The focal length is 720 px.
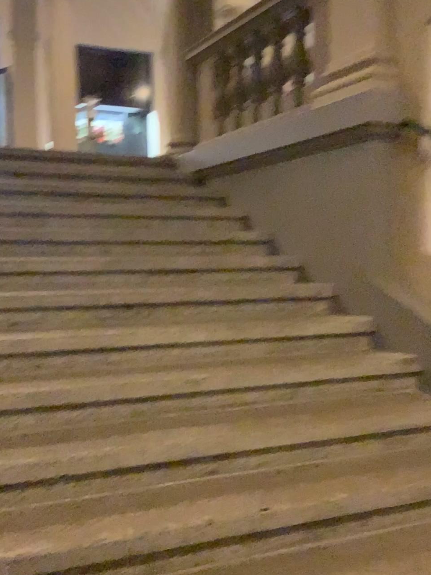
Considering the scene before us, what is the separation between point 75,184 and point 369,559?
3362 mm

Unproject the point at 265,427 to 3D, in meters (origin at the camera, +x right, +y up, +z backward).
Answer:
(0.19, -0.53, -2.68)

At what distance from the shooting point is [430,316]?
11.0 feet

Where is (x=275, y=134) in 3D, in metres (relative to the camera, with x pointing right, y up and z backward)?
(0.34, 0.87, -4.12)

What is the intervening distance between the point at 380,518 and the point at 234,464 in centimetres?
52

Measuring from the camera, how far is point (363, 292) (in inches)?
142

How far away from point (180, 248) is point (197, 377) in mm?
1272

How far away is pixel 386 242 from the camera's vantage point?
3.61m

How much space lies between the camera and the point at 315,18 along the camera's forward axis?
13.8 feet

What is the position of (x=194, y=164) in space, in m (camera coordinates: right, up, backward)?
(-0.15, 0.85, -4.98)

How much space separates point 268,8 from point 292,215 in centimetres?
161

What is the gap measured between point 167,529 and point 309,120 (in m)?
2.41

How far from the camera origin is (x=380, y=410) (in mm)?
2862

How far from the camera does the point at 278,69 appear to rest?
476 cm

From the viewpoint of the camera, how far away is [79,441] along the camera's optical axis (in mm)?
2430

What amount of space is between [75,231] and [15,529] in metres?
2.24

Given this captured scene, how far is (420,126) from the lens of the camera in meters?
3.42

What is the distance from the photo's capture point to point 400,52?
11.6 ft
